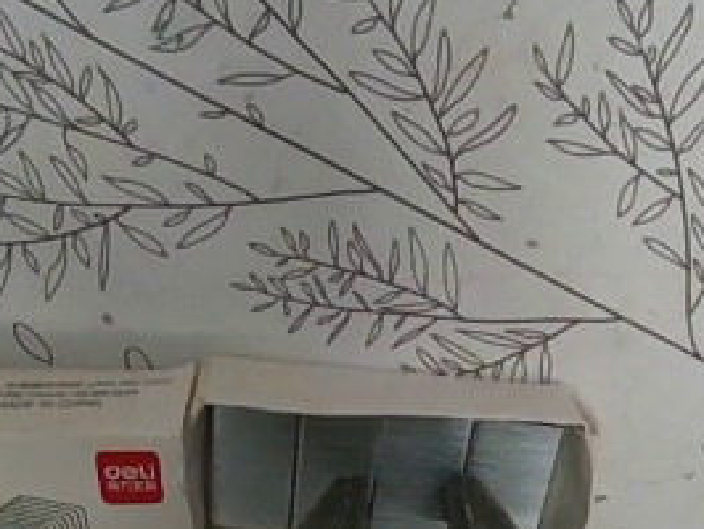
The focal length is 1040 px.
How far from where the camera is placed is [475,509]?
12.4 cm

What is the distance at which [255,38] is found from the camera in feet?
0.442

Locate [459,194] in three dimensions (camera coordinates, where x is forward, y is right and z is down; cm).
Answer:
(14.2, 1.5, -0.9)

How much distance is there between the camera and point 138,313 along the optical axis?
15.1cm

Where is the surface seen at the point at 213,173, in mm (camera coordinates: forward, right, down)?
(142, -18, -12)

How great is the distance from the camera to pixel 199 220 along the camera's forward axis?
0.475 feet

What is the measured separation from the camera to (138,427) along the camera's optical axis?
0.465ft

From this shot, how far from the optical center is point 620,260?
0.145 meters

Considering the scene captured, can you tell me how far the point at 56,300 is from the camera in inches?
5.92

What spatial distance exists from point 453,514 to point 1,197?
2.91 inches

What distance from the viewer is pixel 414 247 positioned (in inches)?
5.72

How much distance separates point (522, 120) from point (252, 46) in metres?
0.036

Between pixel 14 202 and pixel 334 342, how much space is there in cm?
4.8

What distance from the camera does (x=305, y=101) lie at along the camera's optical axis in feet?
0.452

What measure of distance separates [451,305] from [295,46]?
0.042 meters

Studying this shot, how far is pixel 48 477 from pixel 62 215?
3.6 centimetres

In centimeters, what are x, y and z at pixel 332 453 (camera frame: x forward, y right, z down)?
(15.1, -0.3, 2.8)
